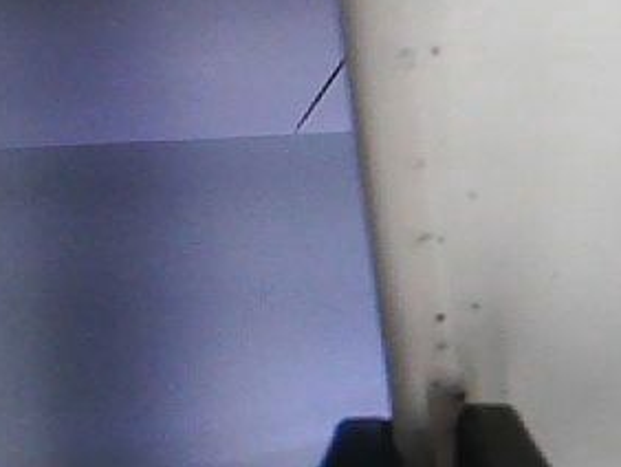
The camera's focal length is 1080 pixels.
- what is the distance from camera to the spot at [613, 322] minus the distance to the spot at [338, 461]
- 50 millimetres.
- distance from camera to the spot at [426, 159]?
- 146 millimetres.
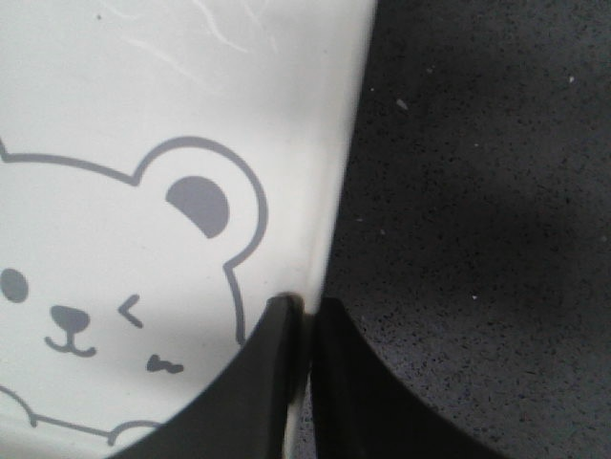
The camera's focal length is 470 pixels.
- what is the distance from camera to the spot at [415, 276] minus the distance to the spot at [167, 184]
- 133 millimetres.
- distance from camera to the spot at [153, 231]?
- 132 millimetres.
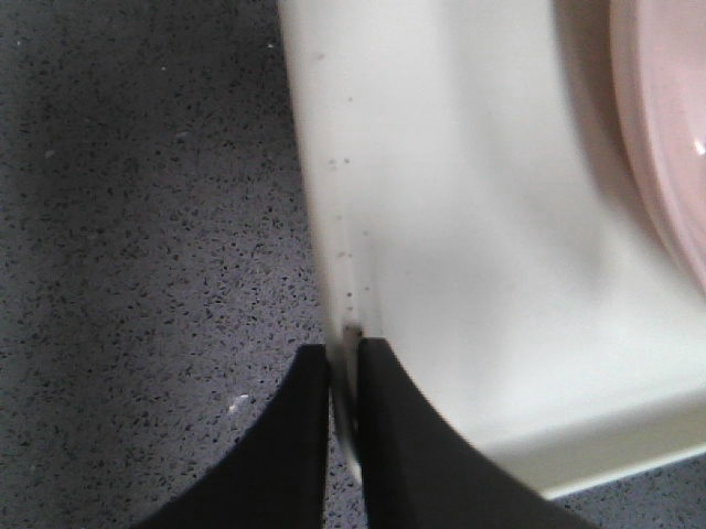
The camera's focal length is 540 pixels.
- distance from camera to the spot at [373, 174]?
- 145 millimetres.
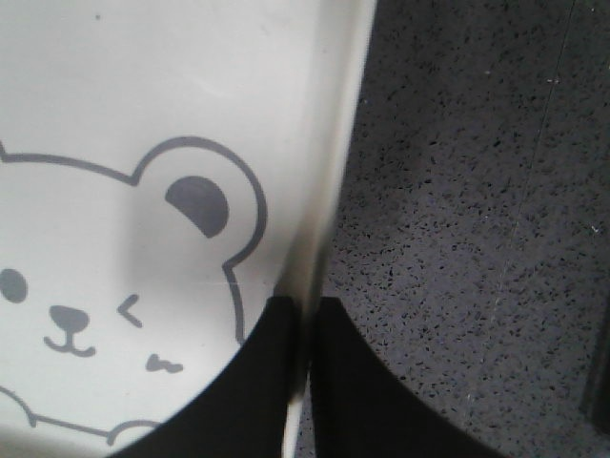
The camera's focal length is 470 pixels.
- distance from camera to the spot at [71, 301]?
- 140 millimetres.
